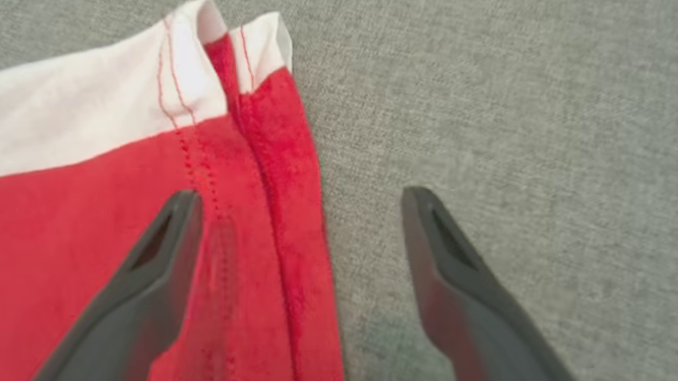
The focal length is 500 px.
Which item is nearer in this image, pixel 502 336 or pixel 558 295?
pixel 502 336

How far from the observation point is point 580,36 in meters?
0.14

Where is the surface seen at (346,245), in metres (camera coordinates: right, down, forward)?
(0.002, 0.014, 0.129)

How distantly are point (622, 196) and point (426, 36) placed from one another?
65 mm

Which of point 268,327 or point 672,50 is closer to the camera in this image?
point 268,327

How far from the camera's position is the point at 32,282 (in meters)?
0.12

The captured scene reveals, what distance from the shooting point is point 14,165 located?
132mm

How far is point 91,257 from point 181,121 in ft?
0.14

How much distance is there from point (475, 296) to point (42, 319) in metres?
0.10

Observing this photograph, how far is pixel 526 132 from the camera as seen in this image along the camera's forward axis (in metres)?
0.14

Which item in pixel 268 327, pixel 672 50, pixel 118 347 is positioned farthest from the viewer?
pixel 672 50

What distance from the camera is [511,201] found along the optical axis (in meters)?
0.13

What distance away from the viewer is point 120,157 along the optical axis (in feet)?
0.42

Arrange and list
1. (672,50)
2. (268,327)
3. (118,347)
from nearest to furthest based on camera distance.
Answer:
1. (118,347)
2. (268,327)
3. (672,50)

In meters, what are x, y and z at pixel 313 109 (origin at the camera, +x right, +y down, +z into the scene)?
(-0.007, -0.023, 0.141)

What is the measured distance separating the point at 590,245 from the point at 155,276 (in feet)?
0.33

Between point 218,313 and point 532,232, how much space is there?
0.08 meters

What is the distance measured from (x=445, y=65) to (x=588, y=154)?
0.140 feet

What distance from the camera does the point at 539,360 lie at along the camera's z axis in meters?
0.07

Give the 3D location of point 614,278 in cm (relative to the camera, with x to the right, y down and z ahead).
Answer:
(6.3, 2.0, 12.3)

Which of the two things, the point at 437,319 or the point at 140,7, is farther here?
the point at 140,7

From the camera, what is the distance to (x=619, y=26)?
14.4 centimetres

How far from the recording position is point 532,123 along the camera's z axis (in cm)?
13.5
